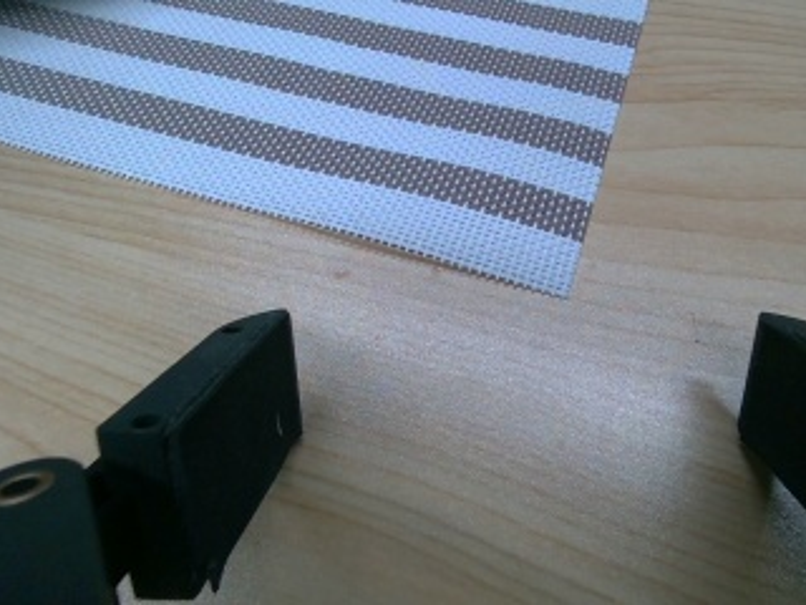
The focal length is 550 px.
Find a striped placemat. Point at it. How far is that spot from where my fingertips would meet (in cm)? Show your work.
Where the fingertips would meet: at (516, 334), depth ≈ 11.2 cm
Striped placemat: at (396, 122), depth ≈ 13.7 cm
Ahead = object depth − fingertip depth = 13.7 − 11.2 = 2.5 cm
Right of the fingertips ≈ -2.8 cm
Down from the fingertips ≈ -5.1 cm
Distance = √(ahead² + right² + down²) = √(2.5² + (-2.8)² + (-5.1)²) = 6.3 cm
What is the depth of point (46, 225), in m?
0.122
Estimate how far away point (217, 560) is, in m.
0.065
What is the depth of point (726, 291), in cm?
11.5
